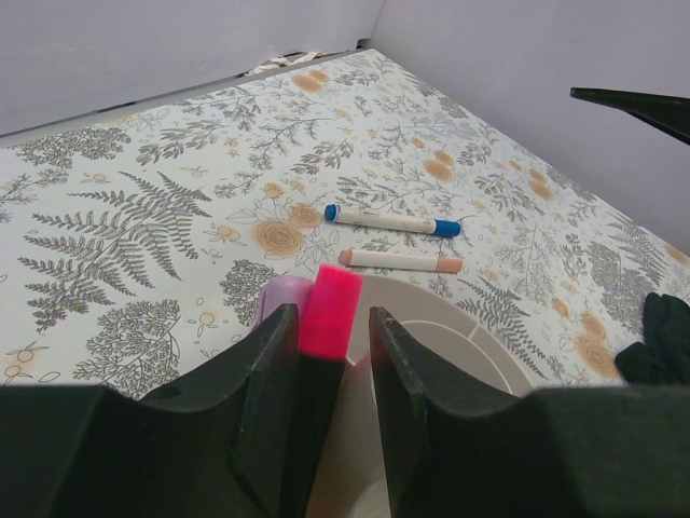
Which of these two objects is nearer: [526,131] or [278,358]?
[278,358]

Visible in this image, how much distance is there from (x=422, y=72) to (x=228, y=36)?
1.279ft

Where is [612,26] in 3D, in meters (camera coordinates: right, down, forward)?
(0.388, -0.332, 0.586)

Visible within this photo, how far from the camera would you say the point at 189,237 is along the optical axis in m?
0.307

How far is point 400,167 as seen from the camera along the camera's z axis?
1.601 ft

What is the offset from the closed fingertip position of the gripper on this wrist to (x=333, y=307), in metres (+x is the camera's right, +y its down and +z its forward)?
(0.000, -0.002, 0.002)

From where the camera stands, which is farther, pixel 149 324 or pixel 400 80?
pixel 400 80

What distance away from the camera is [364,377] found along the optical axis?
142mm

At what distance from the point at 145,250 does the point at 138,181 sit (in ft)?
0.232

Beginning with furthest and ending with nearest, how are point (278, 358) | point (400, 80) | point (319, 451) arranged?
point (400, 80) → point (319, 451) → point (278, 358)

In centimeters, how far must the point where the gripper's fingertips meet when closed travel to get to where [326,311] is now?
0.3

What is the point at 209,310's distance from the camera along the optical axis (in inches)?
10.77

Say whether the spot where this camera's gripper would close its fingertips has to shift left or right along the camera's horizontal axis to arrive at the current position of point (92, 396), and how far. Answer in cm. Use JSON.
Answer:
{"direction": "left", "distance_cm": 1.8}

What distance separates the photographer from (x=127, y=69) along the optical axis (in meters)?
0.391

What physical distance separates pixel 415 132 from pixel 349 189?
200 millimetres

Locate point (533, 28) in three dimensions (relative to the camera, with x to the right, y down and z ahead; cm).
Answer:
(29.8, -35.5, 63.4)

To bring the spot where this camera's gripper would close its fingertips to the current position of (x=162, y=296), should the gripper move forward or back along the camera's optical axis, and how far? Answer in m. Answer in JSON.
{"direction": "forward", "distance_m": 0.118}

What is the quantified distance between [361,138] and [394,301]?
331mm

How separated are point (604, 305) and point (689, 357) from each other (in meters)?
0.085

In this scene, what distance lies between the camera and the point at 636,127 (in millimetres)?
624

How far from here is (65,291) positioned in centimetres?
24.6

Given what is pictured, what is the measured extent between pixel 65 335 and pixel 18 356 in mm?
23

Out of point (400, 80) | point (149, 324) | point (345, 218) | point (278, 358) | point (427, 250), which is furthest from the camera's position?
point (400, 80)

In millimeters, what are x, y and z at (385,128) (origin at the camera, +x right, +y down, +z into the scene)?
(62, -170, 538)

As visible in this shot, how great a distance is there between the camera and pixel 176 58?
1.420ft

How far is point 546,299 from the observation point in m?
0.423

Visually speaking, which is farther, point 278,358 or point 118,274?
point 118,274
